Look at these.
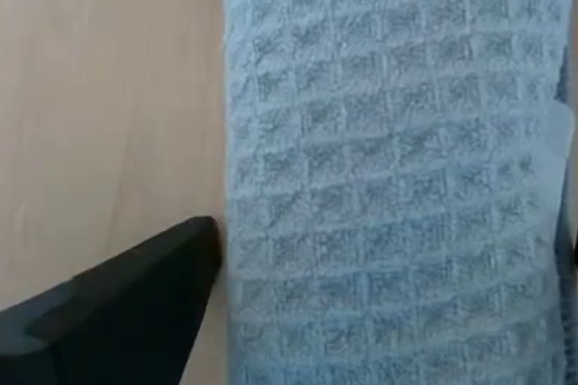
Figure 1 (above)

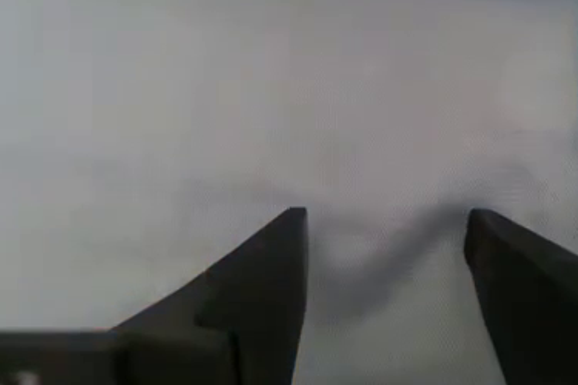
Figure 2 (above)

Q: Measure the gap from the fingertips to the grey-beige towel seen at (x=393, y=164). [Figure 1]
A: Approx. 0.026 m
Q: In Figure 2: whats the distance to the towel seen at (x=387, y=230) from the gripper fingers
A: Approx. 0.008 m
